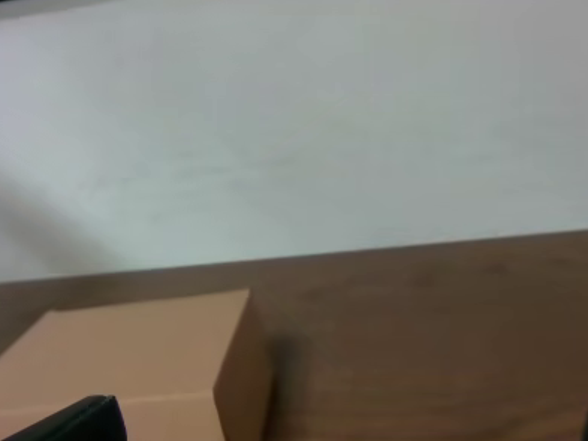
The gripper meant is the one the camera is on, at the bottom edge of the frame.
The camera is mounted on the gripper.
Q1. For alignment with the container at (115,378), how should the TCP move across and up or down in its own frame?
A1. left 16.5 cm, down 14.8 cm

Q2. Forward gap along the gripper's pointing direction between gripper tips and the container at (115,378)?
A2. 19.7 cm

